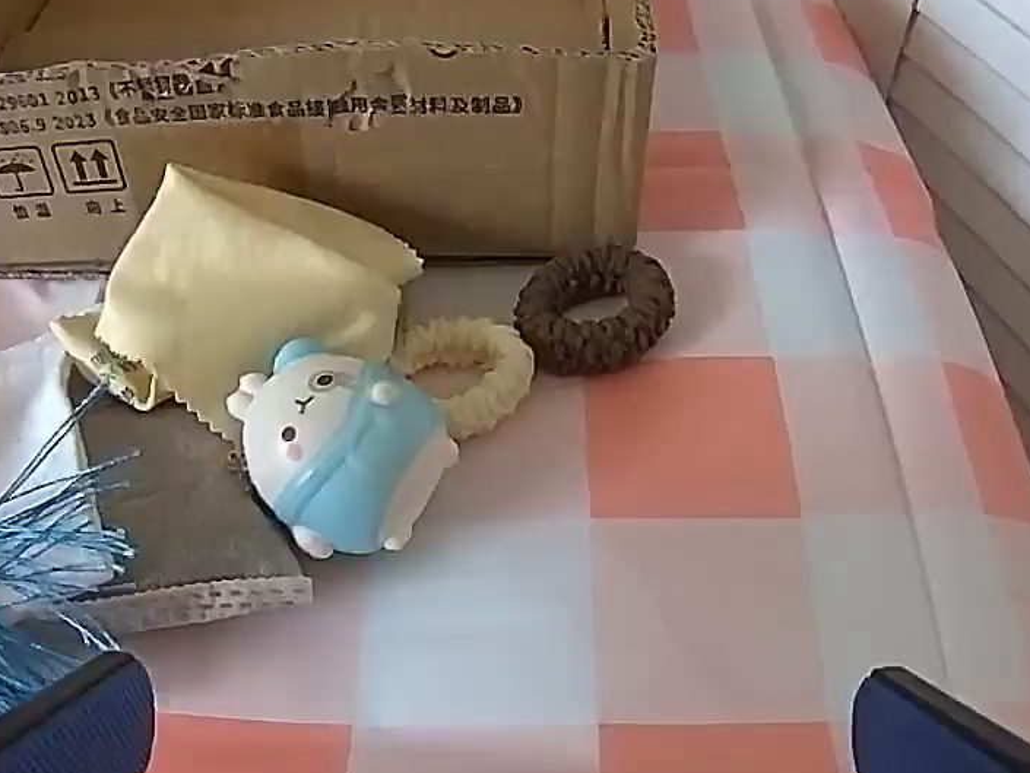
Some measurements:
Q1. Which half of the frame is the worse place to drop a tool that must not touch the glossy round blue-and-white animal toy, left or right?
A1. left

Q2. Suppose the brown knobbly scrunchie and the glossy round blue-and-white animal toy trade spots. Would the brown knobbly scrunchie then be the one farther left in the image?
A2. yes

